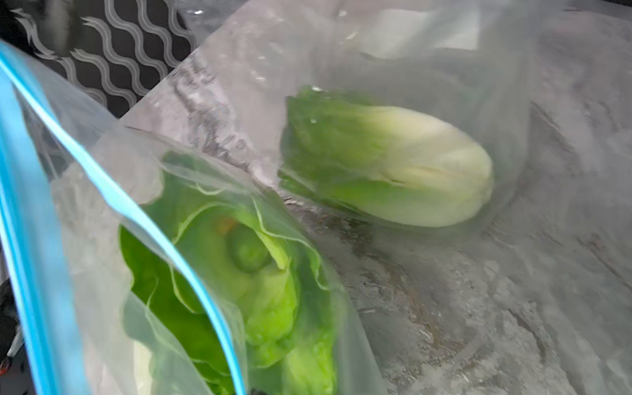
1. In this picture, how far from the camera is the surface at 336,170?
Somewhere near 32.6 cm.
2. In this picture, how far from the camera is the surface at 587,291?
Somewhere near 31.0 cm.
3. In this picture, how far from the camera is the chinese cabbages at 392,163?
Somewhere near 31.0 cm.
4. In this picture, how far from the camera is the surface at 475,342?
Somewhere near 30.9 cm.
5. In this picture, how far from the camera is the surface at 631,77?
Somewhere near 39.1 cm.
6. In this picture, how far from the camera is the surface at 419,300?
Somewhere near 33.3 cm.
